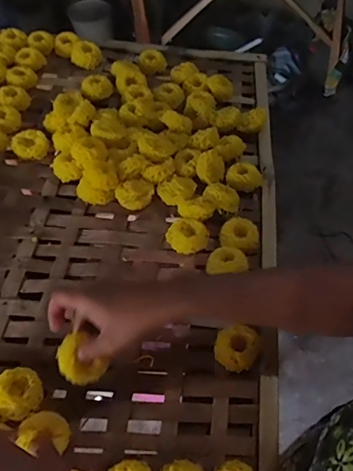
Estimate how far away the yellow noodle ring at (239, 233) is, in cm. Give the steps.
Opposite edges: (219, 236), (259, 236)
Physical size: about 5.4 cm
Size in pixels = 259 - 219 = 40 px
Focal length: about 440 px
Distance = focal length * physical size / size in pixels = 440 * 5.4 / 40 = 59.4 cm
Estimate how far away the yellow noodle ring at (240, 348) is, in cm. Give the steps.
Opposite edges: (238, 324), (238, 373)
Physical size: about 5.6 cm
Size in pixels = 373 - 324 = 49 px
Distance = focal length * physical size / size in pixels = 440 * 5.6 / 49 = 50.3 cm
